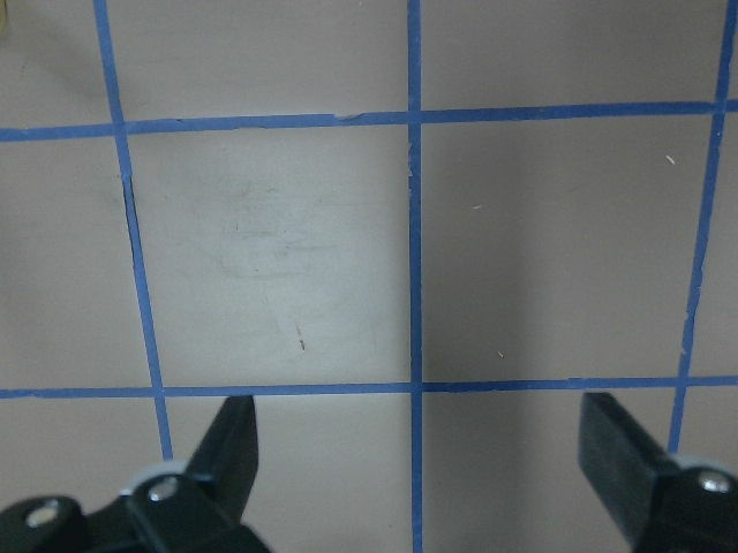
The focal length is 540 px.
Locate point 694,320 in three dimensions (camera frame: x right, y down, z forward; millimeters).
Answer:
(276, 41, 470)

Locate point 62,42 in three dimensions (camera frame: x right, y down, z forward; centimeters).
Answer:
(-24.6, -18.2, 41.9)

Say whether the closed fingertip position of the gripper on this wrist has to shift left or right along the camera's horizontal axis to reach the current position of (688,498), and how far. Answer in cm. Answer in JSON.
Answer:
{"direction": "right", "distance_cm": 4.3}

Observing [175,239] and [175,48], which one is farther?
[175,239]

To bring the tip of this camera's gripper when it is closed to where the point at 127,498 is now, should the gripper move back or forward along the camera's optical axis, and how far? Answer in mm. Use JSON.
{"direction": "back", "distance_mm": 62}

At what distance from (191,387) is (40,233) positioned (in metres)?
0.186

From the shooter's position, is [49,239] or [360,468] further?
[360,468]

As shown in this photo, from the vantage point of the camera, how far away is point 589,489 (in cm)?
51.8

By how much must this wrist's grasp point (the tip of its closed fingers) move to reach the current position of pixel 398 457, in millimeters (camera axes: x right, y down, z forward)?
(8, 136, 354)

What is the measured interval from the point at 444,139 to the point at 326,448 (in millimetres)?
303

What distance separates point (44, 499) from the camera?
9.5 cm

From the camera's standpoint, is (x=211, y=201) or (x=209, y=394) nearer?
(x=211, y=201)

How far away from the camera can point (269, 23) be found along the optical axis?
0.412 m

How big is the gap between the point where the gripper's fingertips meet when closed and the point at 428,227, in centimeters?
30.5

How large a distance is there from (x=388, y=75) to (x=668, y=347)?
33.7 centimetres

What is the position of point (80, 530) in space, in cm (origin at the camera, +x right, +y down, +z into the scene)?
(-5.2, 4.5, 9.4)

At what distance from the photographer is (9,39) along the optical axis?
1.374 feet

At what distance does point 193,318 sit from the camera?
1.571 feet

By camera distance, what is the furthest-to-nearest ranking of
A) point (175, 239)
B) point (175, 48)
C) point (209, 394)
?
point (209, 394) > point (175, 239) > point (175, 48)

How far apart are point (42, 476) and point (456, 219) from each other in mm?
471

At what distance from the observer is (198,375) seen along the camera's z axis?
49.4 cm

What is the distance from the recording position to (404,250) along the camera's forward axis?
1.504 feet

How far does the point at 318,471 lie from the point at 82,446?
228 millimetres

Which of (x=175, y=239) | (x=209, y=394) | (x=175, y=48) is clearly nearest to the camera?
(x=175, y=48)

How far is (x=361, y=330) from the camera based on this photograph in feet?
1.570

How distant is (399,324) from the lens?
1.564ft

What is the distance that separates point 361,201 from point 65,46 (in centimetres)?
26.0
